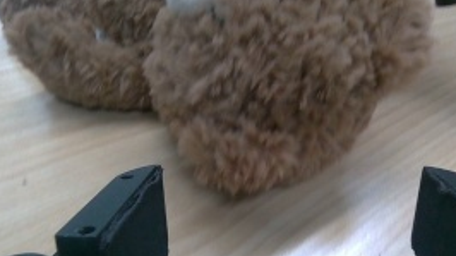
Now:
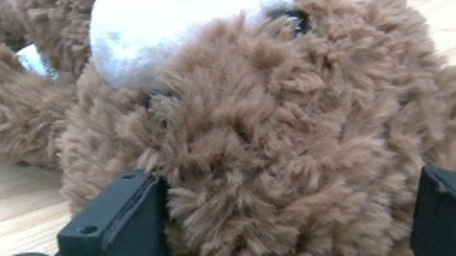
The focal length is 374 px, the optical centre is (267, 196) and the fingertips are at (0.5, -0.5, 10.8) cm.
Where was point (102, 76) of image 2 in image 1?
[178, 8]
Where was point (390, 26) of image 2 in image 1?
out of view
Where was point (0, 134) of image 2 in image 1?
[89, 81]
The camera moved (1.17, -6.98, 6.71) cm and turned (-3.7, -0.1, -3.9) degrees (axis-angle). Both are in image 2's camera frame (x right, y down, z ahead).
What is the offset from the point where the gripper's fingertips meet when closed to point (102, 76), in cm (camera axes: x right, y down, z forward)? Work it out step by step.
In image 1: (178, 8)
Lens distortion: small
Without the rotation = (178, 8) rotated by (3.7, 0.1, 3.9) degrees = (190, -29)
Disparity in y = -29 − 76 = -105 px
Pixels from centre = -29 − 196 = -225 px
Depth = (focal length × move down − pixels from centre × move ahead) ÷ disparity = (374 × (-6.98) − (-225) × 6.71) ÷ (-105) = (-2610.52 − (-1509.75)) ÷ (-105) = -1100.77 ÷ (-105) = 10.5 cm
Right of the camera = (x − centre x) × depth ÷ focal length = (102 − 267) × 10.5 ÷ 374 = -4.6 cm
Down from the camera = (y − centre y) × depth ÷ focal length = (76 − 196) × 10.5 ÷ 374 = -3.4 cm
Offset = (right, down, depth) − fingertips = (-4.6, -3.4, 10.5) − (0.5, -0.5, 10.8) = (-5.1, -2.9, -0.3) cm
Is that point where the fingertips would close? no
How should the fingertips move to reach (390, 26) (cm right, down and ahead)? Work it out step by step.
In image 1: out of view, so can't triangulate
Depth by eye ≈ 10.0 cm
Right of the camera = (x − centre x) × depth ÷ focal length = (390 − 267) × 10.0 ÷ 374 = 3.3 cm
Down from the camera = (y − centre y) × depth ÷ focal length = (26 − 196) × 10.0 ÷ 374 = -4.5 cm
Offset = (right, down, depth) − fingertips = (3.3, -4.5, 10.0) − (0.5, -0.5, 10.8) = (2.8, -4.0, -0.8) cm
Is that point where the fingertips would close? no
